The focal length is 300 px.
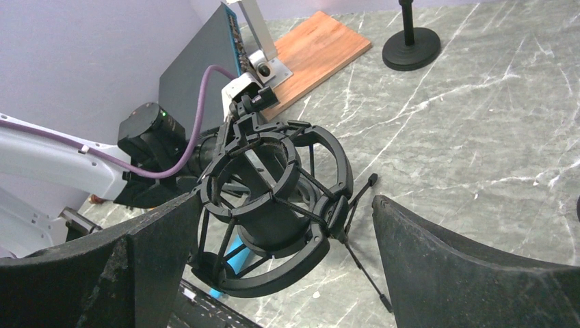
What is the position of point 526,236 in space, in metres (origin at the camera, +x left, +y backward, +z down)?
(-0.288, -0.365, 0.091)

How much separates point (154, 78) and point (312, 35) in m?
0.502

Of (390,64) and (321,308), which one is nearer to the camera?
(321,308)

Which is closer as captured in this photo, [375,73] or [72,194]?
[375,73]

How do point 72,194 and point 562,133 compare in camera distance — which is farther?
point 72,194

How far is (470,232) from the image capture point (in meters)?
0.390

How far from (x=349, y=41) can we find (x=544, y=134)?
0.410 meters

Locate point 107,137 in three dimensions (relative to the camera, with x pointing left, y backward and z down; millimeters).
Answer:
(519, -814, -69)

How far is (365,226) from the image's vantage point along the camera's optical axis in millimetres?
449

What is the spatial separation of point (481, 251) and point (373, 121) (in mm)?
484

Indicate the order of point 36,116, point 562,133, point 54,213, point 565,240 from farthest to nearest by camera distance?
point 54,213 → point 36,116 → point 562,133 → point 565,240

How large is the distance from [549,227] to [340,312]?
0.283 m

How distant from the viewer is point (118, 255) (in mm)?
83

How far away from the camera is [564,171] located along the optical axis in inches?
15.15

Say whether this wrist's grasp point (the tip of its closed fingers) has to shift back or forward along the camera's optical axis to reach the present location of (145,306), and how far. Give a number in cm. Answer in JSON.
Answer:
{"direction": "back", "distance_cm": 5.1}

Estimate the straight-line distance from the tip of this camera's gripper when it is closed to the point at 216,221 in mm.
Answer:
450

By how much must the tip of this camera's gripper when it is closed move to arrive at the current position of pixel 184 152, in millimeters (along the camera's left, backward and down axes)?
(141, -242, -33)

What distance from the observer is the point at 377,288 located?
39.7 cm

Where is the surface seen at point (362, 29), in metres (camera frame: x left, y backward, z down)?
(-0.157, -0.689, -0.312)

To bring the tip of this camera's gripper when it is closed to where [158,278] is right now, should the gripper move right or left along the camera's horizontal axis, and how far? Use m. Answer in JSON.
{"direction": "left", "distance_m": 0.044}

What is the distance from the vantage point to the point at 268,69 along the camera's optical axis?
2.153ft

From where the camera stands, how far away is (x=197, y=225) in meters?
0.146

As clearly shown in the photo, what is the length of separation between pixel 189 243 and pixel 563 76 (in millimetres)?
582

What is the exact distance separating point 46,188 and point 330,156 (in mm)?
711

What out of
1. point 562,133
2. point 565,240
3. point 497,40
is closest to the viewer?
point 565,240

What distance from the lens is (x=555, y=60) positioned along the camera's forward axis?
468 millimetres

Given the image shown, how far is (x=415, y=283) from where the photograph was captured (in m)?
0.095
